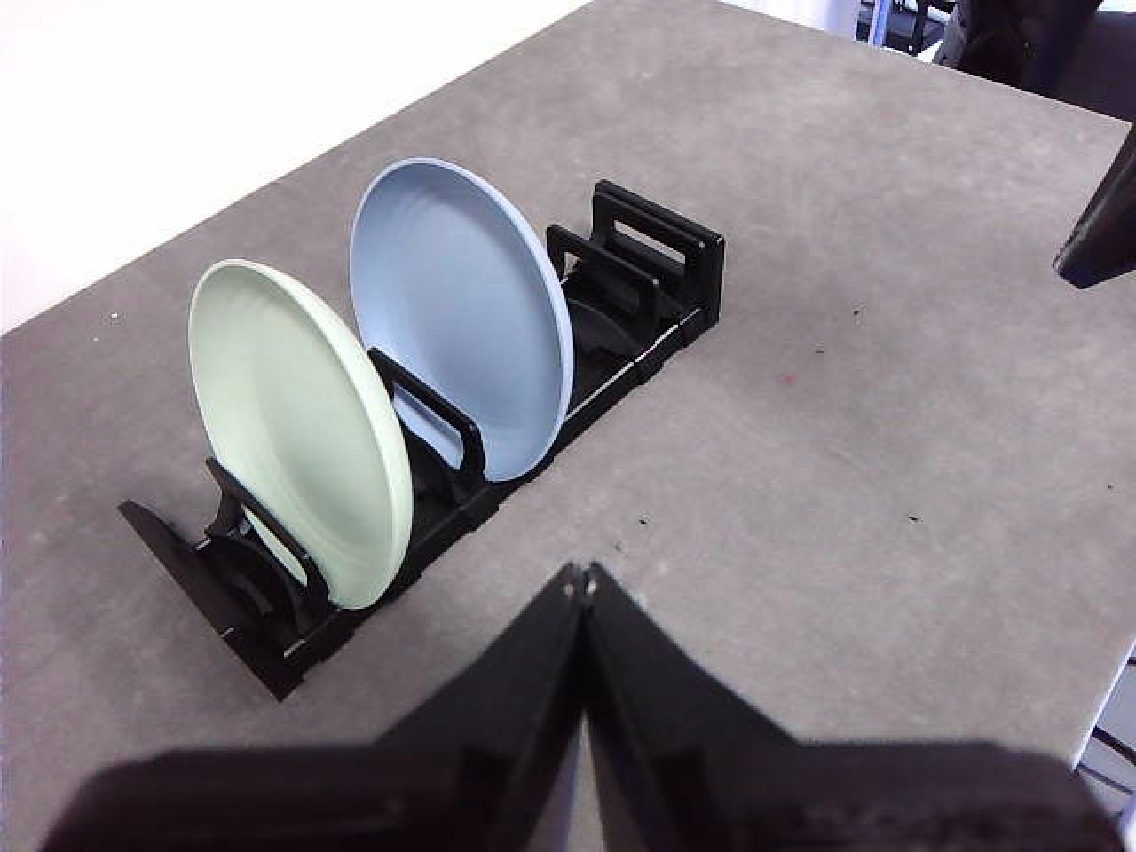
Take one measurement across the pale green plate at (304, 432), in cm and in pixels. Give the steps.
Actual size ≈ 19.0 cm
Edges: (205, 275), (392, 575)
Apparent size = sqrt((392 - 205)^2 + (575 - 275)^2) = 354 px
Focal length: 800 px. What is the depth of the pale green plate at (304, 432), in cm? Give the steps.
Depth = focal length * actual size / apparent size = 800 * 19.0 / 354 = 42.9 cm
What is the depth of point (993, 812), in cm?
5.2
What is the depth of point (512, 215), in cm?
43.5
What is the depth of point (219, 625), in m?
0.405
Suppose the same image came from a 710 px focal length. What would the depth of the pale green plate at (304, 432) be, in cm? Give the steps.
Depth = focal length * actual size / apparent size = 710 * 19.0 / 354 = 38.1 cm
